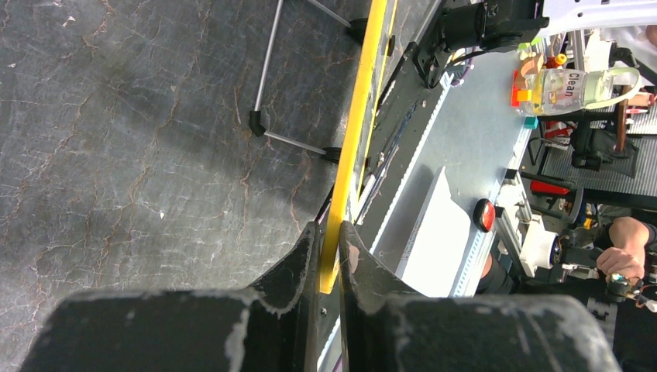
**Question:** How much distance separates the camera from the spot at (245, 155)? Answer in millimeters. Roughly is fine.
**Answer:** around 330 millimetres

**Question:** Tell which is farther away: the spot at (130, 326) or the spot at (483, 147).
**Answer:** the spot at (483, 147)

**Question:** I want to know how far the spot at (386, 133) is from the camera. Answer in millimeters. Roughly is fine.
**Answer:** around 485 millimetres

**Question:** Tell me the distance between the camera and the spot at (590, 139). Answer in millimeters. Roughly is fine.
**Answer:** around 3159 millimetres

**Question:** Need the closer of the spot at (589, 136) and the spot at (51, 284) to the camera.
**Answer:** the spot at (51, 284)

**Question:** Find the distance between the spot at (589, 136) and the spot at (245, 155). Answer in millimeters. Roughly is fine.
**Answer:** around 3827 millimetres

